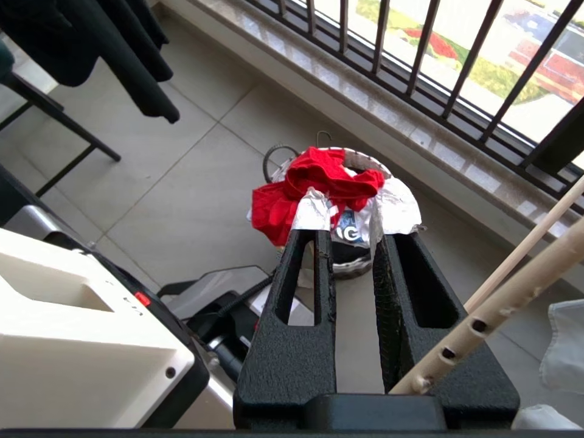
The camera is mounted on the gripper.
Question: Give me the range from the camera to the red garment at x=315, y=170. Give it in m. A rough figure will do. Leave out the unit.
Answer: 1.0

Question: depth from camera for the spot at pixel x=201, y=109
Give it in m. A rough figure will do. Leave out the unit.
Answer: 1.7

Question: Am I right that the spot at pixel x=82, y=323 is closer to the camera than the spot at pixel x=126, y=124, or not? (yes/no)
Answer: Yes

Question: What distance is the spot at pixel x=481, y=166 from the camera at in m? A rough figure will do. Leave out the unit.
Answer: 1.1

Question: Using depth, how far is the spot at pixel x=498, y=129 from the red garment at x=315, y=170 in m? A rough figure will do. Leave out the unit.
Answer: 0.5

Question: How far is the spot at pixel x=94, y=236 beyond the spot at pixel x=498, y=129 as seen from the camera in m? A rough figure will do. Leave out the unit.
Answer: 0.4

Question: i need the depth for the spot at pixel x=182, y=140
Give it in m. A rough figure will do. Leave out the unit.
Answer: 1.6

